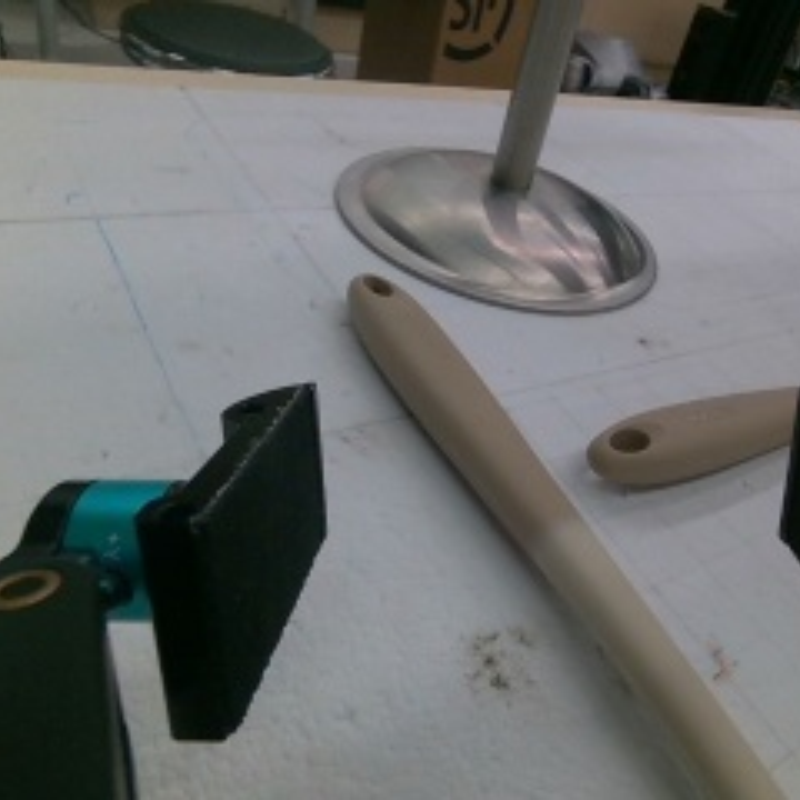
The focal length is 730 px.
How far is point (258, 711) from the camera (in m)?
0.139
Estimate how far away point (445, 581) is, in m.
0.173
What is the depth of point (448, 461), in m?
0.204
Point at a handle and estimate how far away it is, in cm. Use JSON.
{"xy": [435, 381], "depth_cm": 20.5}
